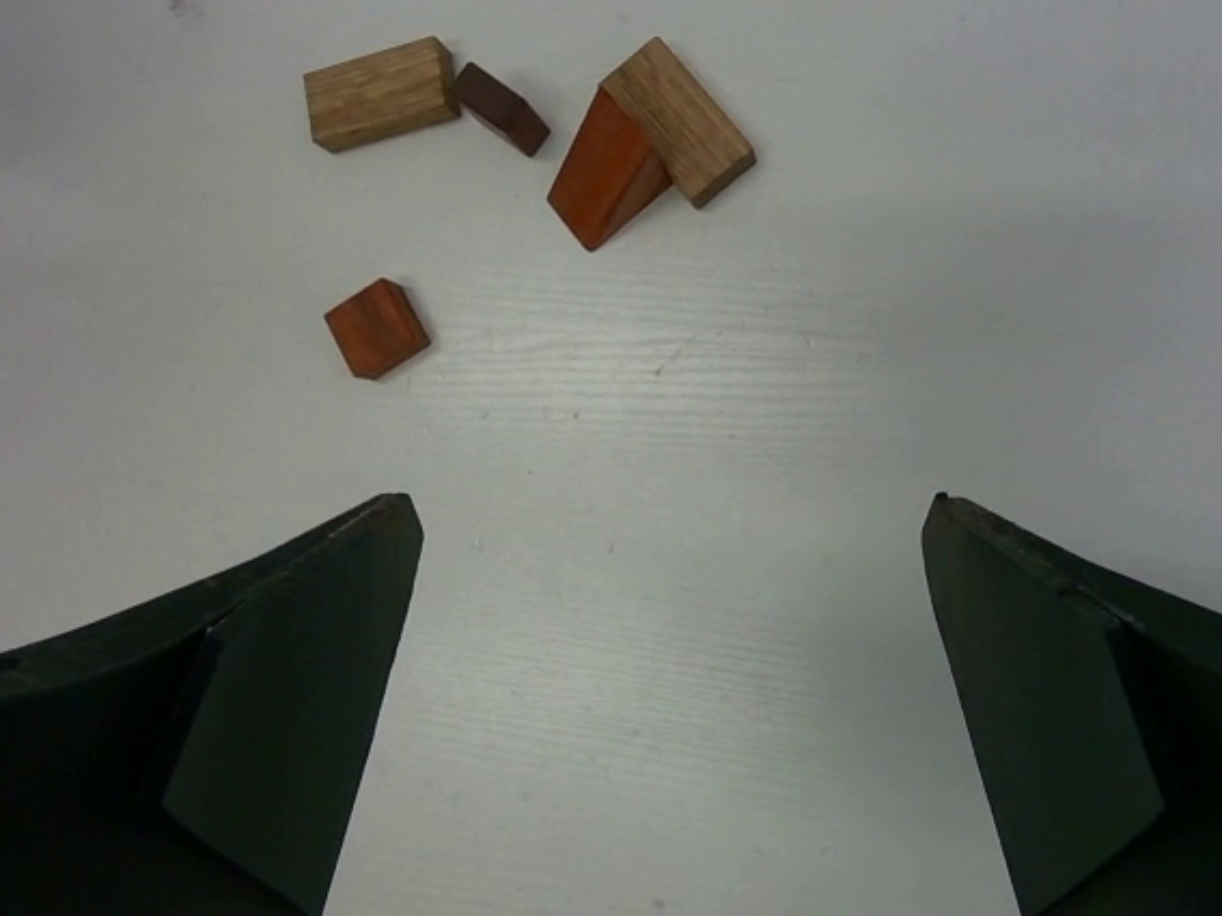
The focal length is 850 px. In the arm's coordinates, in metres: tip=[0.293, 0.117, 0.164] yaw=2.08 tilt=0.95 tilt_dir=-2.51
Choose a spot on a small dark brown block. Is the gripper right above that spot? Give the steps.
Small dark brown block: pixel (503, 108)
Spot straight below the gripper: (748, 489)
Gap right in the image ≈ -0.084 m
Gap up in the image ≈ 0.139 m
Image right, in the arm's axes = (cos(yaw), sin(yaw)) = (cos(2.08), sin(2.08)) = (-0.487, 0.873)
Image up, in the arm's axes = (-sin(yaw), cos(yaw)) = (-0.873, -0.487)
Move = gap right × image right + gap up × image up = -0.084 × (-0.487, 0.873) + 0.139 × (-0.873, -0.487) = (-0.080, -0.141) m
New position = tip + move = (0.293, 0.117) + (-0.080, -0.141) = (0.213, -0.024) m
Length of the move = √((-0.080)² + (-0.141)²) = 0.162 m
Lined up (within 0.02 m)? 0.162 ≥ 0.02, so no
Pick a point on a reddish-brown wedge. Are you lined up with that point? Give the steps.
Reddish-brown wedge: pixel (600, 179)
Spot straight below the gripper: (748, 489)
Gap right in the image ≈ -0.050 m
Gap up in the image ≈ 0.112 m
Image right, in the arm's axes = (cos(yaw), sin(yaw)) = (cos(2.08), sin(2.08)) = (-0.487, 0.873)
Image up, in the arm's axes = (-sin(yaw), cos(yaw)) = (-0.873, -0.487)
Move = gap right × image right + gap up × image up = -0.050 × (-0.487, 0.873) + 0.112 × (-0.873, -0.487) = (-0.073, -0.098) m
New position = tip + move = (0.293, 0.117) + (-0.073, -0.098) = (0.220, 0.019) m
Length of the move = √((-0.073)² + (-0.098)²) = 0.122 m
Lined up (within 0.02 m)? 0.122 ≥ 0.02, so no
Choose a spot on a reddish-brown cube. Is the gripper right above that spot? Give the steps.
Reddish-brown cube: pixel (378, 328)
Spot straight below the gripper: (748, 489)
Gap right in the image ≈ -0.140 m
Gap up in the image ≈ 0.062 m
Image right, in the arm's axes = (cos(yaw), sin(yaw)) = (cos(2.08), sin(2.08)) = (-0.487, 0.873)
Image up, in the arm's axes = (-sin(yaw), cos(yaw)) = (-0.873, -0.487)
Move = gap right × image right + gap up × image up = -0.140 × (-0.487, 0.873) + 0.062 × (-0.873, -0.487) = (0.014, -0.152) m
New position = tip + move = (0.293, 0.117) + (0.014, -0.152) = (0.307, -0.035) m
Length of the move = √(0.014² + (-0.152)²) = 0.153 m
Lined up (within 0.02 m)? 0.153 ≥ 0.02, so no
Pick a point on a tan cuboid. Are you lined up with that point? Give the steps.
Tan cuboid: pixel (382, 93)
Spot straight below the gripper: (748, 489)
Gap right in the image ≈ -0.140 m
Gap up in the image ≈ 0.155 m
Image right, in the arm's axes = (cos(yaw), sin(yaw)) = (cos(2.08), sin(2.08)) = (-0.487, 0.873)
Image up, in the arm's axes = (-sin(yaw), cos(yaw)) = (-0.873, -0.487)
Move = gap right × image right + gap up × image up = -0.140 × (-0.487, 0.873) + 0.155 × (-0.873, -0.487) = (-0.067, -0.198) m
New position = tip + move = (0.293, 0.117) + (-0.067, -0.198) = (0.226, -0.081) m
Length of the move = √((-0.067)² + (-0.198)²) = 0.209 m
Lined up (within 0.02 m)? 0.209 ≥ 0.02, so no
